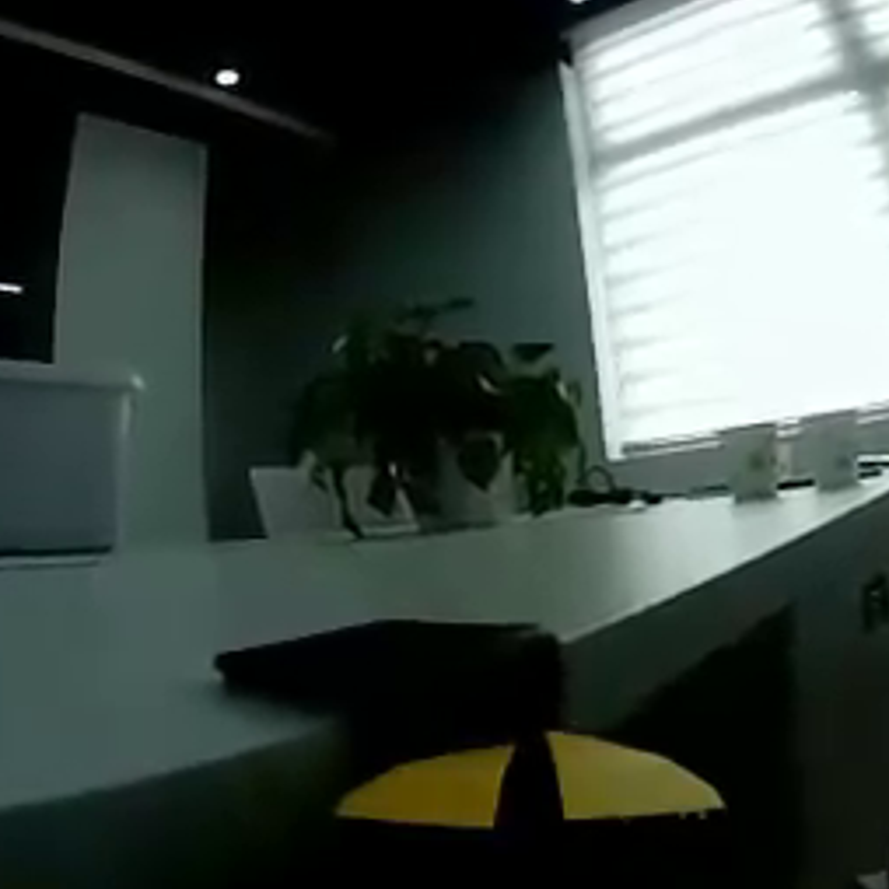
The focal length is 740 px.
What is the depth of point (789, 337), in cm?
233.8
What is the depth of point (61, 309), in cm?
261.1
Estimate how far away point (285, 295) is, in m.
4.06
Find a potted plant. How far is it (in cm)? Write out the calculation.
Pixel: (432, 407)
Opposite edges: (290, 426), (576, 404)
Span in pixels = sqrt((576 - 290)^2 + (426 - 404)^2) = 287 px
Physical span: about 40.6 cm
Distance = focal length * physical span / span in pixels = 740 * 40.6 / 287 = 104.7 cm
